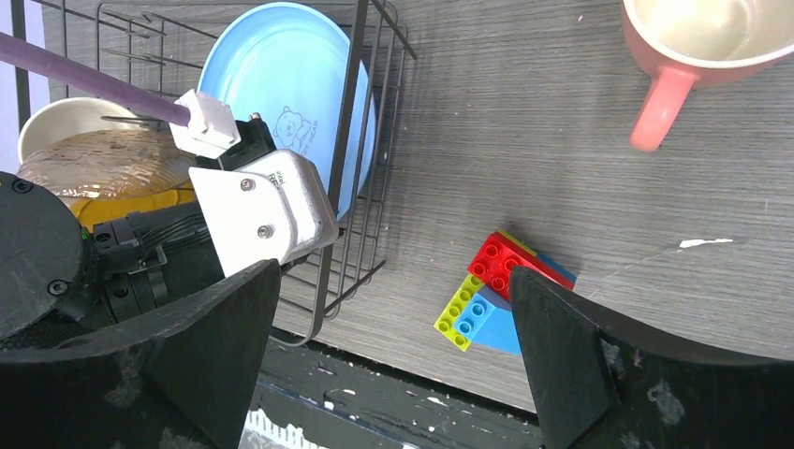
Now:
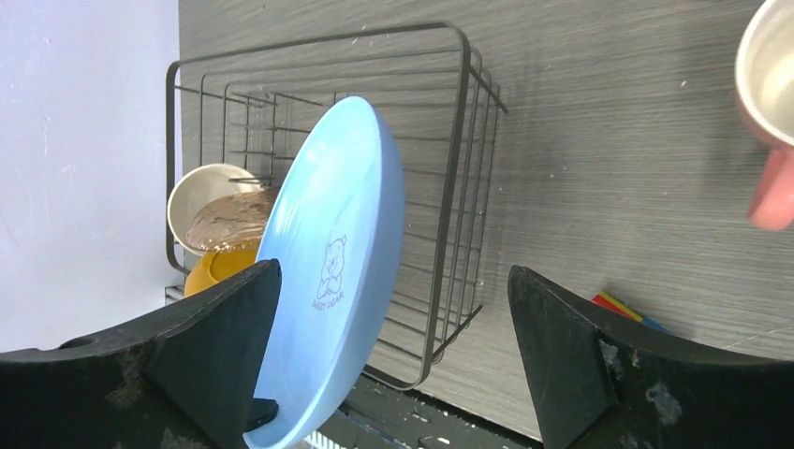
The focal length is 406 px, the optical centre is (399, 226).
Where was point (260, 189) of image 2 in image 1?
[142, 129]
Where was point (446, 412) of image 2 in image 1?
[351, 363]
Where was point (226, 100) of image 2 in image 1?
[99, 24]
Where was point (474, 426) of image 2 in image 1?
[379, 374]
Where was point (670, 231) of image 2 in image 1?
[564, 168]
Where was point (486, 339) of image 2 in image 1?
[391, 285]
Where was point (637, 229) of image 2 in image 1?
[534, 167]
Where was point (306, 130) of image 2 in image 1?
[199, 65]
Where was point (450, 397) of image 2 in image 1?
[355, 346]
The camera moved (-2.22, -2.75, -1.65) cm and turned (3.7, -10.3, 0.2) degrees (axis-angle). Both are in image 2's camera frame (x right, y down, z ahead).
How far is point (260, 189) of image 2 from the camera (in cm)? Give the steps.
In image 1: (142, 129)
Lens distortion: small
Corrected for the turn = (142, 129) rotated by (-3.7, 10.3, -0.2) degrees = (237, 164)
Shift in y = 164 - 189 = -25 px
Pixels from centre = 164 - 226 = -62 px
Depth = (focal length * move down - pixels from centre * move ahead) / shift = (406 * (-2.75) - (-62) * (-1.65)) / (-25) = (-1116.5 - 102.3) / (-25) = -1218.8 / (-25) = 48.8 cm
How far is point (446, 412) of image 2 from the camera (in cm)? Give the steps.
In image 1: (351, 363)
Lens distortion: small
Corrected for the turn = (351, 363) rotated by (-3.7, 10.3, -0.2) degrees = (425, 392)
Shift in x = 425 - 446 = -21 px
Pixels from centre = 425 - 399 = 26 px
Depth = (focal length * move right - pixels from centre * move ahead) / shift = (406 * (-2.22) - 26 * (-1.65)) / (-21) = (-901.32 - (-42.9)) / (-21) = -858.42 / (-21) = 40.9 cm
